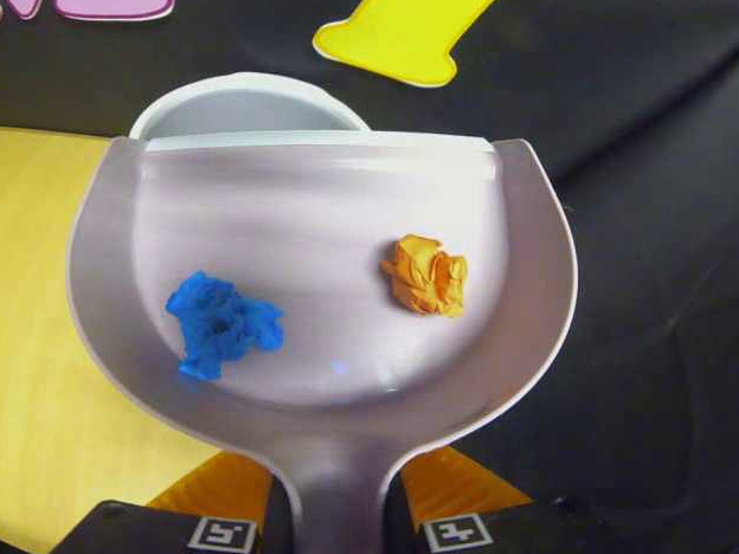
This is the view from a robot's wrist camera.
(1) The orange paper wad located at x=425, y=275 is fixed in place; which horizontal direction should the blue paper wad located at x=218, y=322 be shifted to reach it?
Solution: right
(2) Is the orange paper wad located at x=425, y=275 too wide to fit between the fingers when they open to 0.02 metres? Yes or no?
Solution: Yes.
